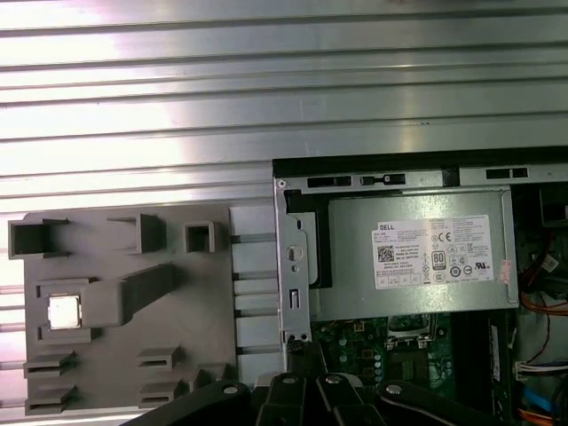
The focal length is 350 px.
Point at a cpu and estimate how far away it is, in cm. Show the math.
Position in the image: (65, 311)
Opposite edges: (64, 295), (64, 328)
Apparent size = 328 − 295 = 33 px
True size ≈ 3.3 cm
Distance = focal length × true size ÷ apparent size = 350 × 3.3 ÷ 33 = 35.0 cm
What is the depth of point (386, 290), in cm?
22.3
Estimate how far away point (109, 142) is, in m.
0.38
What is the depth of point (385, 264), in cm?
22.3
